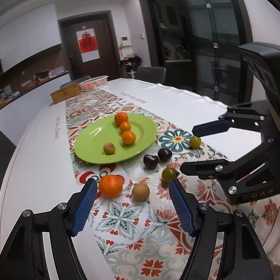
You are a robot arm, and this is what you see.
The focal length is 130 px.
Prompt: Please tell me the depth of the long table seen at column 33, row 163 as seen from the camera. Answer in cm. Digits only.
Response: 31.0

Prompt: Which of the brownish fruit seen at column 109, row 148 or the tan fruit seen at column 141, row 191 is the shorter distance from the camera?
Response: tan fruit

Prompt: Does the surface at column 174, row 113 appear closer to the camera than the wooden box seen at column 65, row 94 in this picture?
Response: Yes

